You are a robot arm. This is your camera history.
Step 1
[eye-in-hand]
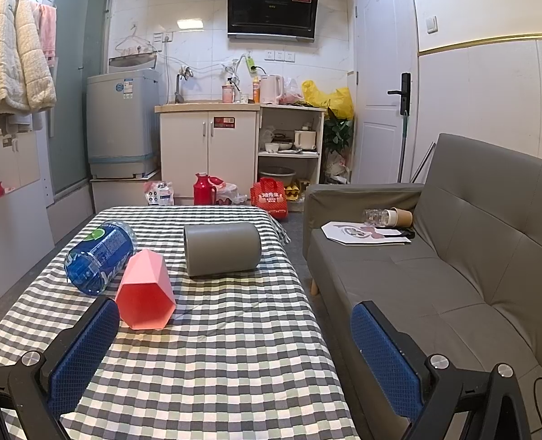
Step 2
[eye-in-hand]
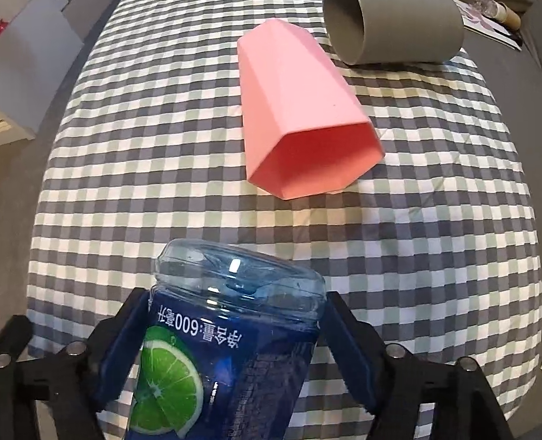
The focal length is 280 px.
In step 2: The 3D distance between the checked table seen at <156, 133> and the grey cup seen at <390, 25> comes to 6.9 inches.
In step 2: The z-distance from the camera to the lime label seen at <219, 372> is 2.8 inches.
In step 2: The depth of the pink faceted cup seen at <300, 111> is 4.0 inches.
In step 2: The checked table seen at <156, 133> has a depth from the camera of 6.8 inches.
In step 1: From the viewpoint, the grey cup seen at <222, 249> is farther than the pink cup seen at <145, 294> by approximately 4.1 inches.
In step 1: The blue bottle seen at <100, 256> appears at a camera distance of 11.7 inches.
